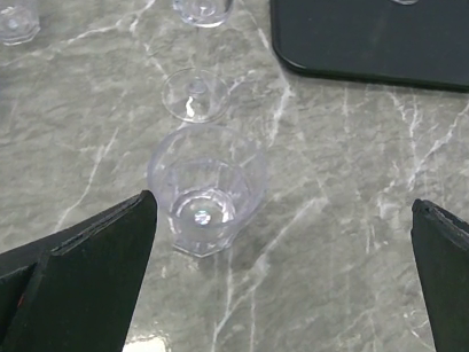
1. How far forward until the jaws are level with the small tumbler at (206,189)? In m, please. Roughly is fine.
~0.15 m
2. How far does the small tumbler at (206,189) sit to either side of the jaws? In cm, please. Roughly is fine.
left by 8 cm
